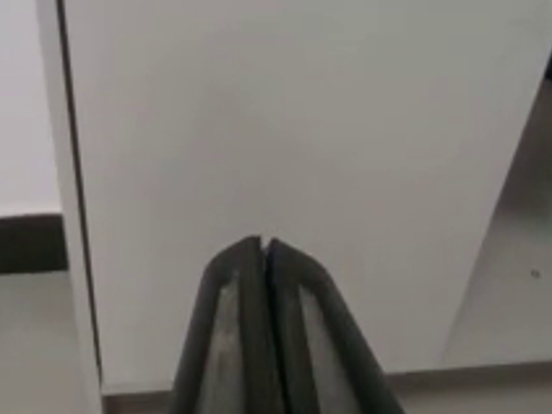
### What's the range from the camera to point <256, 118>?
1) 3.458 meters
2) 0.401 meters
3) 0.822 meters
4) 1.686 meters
2)

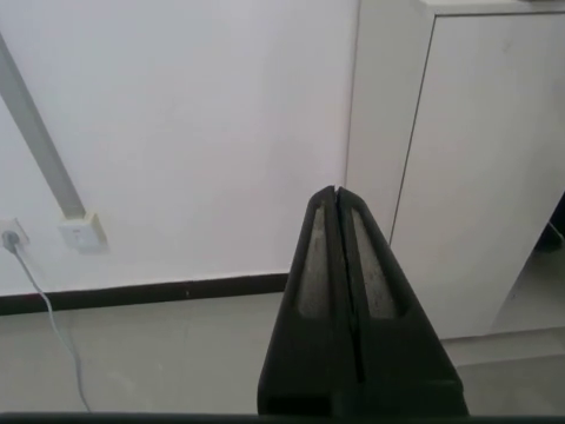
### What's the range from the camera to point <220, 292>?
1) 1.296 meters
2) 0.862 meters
2)

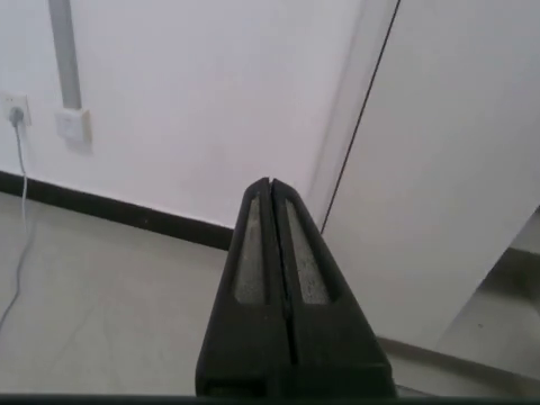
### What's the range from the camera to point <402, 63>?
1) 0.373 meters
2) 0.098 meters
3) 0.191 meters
1)

